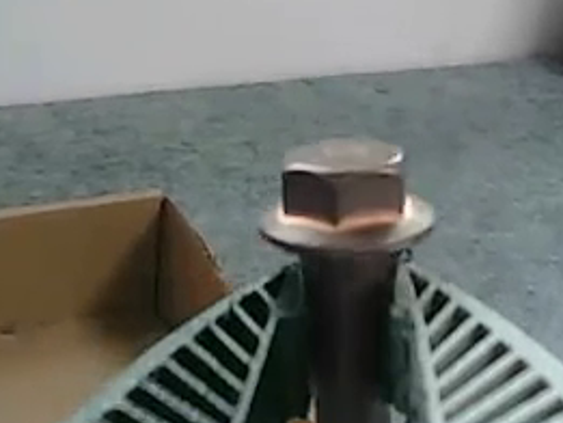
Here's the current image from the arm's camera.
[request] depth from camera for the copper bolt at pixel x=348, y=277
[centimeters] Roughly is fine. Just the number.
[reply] 12
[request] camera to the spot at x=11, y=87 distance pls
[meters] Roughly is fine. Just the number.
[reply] 0.51
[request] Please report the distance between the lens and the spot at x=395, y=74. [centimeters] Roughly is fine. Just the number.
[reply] 62
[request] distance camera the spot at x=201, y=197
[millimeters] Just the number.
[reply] 466
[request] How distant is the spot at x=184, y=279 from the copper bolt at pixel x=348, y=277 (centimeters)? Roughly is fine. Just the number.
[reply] 25
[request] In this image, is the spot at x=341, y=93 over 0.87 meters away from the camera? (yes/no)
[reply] no
